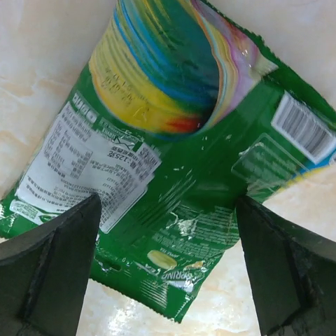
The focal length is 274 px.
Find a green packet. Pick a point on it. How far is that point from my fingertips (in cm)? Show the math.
Where the fingertips would meet: pixel (169, 203), depth ≈ 14.9 cm
Green packet: pixel (178, 176), depth ≈ 13.2 cm
Forward = object depth − fingertip depth = 13.2 − 14.9 = -1.7 cm
Right of the fingertips ≈ 0.4 cm
Down from the fingertips ≈ -1.5 cm
Straight-line distance = √(forward² + right² + down²) = √((-1.7)² + 0.4² + (-1.5)²) = 2.3 cm
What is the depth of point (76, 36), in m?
0.129
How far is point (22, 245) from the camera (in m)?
0.082
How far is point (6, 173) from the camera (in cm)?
15.6
